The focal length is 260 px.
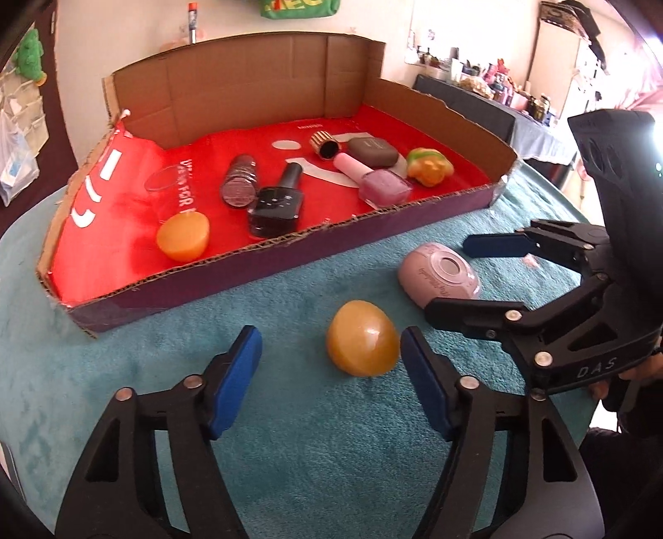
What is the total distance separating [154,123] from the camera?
22.7cm

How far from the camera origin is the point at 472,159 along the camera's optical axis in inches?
8.70

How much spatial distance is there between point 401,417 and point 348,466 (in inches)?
1.34

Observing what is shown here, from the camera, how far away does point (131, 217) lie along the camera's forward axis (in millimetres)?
157

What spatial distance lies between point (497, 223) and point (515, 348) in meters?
0.18

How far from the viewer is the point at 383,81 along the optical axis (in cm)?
28.5

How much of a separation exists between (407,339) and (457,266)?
62 millimetres

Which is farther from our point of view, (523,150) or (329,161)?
(523,150)

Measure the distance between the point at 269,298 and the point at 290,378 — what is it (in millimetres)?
48

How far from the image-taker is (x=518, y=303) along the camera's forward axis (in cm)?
9.4

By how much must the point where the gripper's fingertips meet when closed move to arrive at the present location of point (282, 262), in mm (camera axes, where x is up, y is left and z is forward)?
(36, 25, 9)

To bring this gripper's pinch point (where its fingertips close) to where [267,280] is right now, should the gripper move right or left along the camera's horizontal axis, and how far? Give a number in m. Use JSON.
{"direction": "left", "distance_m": 0.037}

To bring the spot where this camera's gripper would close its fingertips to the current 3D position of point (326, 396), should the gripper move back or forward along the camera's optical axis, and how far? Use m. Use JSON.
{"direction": "back", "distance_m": 0.022}

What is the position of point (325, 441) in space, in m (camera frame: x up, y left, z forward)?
(-0.078, 0.002, 0.094)

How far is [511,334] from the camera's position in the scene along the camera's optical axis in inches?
3.35

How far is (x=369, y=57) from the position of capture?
28.1 centimetres

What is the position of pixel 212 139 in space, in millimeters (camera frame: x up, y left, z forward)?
(152, 142, 263)

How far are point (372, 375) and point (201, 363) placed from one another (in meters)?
0.09

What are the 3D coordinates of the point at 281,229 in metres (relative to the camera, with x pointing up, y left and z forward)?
(0.022, 0.031, 0.159)

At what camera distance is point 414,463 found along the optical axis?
3.40 inches

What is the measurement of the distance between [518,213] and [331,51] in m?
0.32

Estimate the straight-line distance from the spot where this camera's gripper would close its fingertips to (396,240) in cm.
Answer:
8.7

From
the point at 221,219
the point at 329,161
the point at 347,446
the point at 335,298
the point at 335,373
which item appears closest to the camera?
the point at 347,446

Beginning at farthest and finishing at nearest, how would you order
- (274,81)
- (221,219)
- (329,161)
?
(274,81) → (329,161) → (221,219)

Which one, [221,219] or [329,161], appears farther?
[329,161]

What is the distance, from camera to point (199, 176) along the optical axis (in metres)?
0.21

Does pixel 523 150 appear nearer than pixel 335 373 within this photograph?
No
